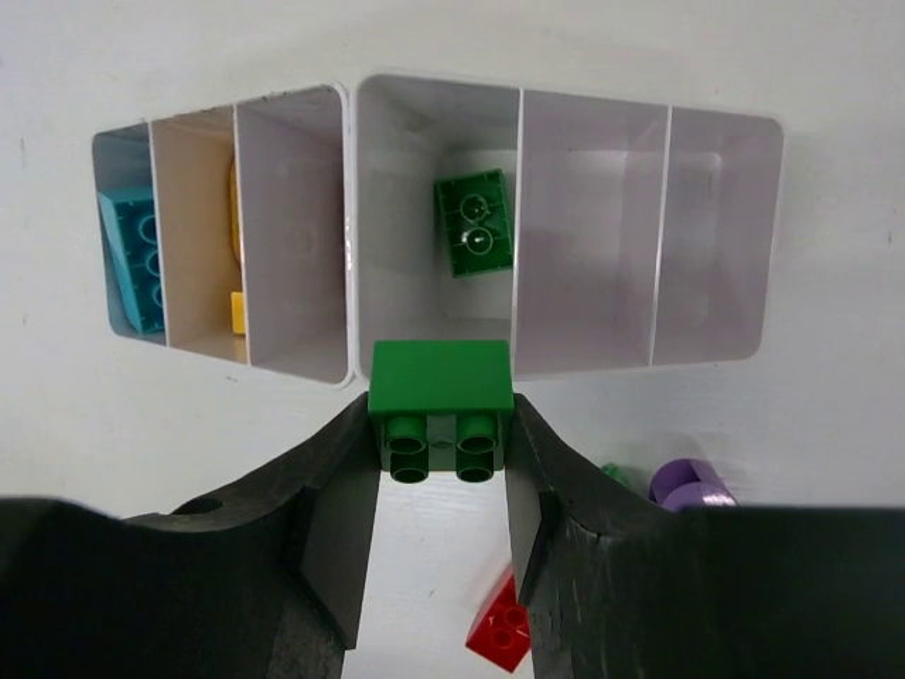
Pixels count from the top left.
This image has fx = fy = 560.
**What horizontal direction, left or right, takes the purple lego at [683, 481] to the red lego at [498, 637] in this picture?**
left

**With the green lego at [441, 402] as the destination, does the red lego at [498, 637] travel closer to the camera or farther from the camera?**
closer

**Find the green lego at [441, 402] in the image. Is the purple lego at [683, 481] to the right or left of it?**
right

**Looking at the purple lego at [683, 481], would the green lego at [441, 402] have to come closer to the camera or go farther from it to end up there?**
farther

